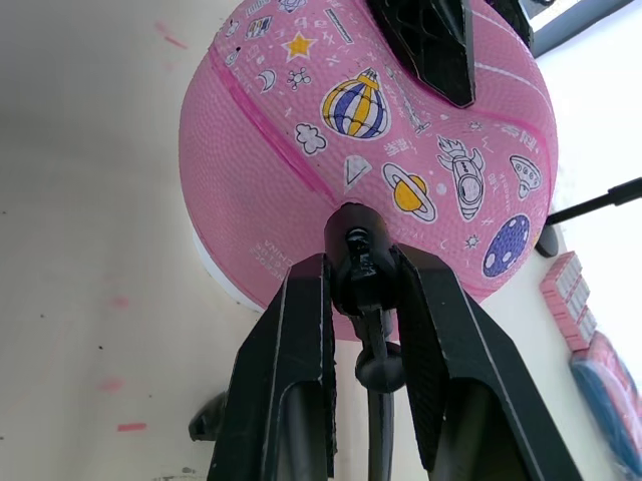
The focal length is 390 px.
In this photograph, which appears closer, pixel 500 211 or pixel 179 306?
pixel 500 211

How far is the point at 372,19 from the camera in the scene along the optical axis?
134 millimetres

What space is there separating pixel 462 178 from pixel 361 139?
0.04 m

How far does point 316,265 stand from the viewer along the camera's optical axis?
9.2 centimetres

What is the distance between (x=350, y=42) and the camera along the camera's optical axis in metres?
0.13

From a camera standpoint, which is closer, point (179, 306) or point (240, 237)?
point (240, 237)

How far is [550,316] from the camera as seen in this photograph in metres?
0.53

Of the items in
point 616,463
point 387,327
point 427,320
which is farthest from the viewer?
point 616,463

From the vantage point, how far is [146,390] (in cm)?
18.2

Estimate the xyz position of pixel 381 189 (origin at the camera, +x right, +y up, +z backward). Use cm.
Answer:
(1.7, 1.4, -11.9)

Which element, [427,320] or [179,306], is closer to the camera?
[427,320]

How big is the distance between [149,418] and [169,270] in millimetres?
74

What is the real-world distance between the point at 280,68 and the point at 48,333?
0.15 meters

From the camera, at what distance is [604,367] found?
48.8cm

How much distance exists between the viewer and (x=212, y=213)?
0.503ft

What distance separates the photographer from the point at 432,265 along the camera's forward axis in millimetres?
83

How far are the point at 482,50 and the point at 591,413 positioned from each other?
1.756ft

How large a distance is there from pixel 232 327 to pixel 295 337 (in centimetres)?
16.7

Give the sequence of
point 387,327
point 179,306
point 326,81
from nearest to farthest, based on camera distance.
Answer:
point 387,327 → point 326,81 → point 179,306

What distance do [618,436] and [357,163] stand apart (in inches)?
21.71

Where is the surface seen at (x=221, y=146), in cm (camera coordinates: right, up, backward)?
(-3.7, 3.2, -13.7)

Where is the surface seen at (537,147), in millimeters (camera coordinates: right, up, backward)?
(79, 33, -145)

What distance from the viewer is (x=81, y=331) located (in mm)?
174
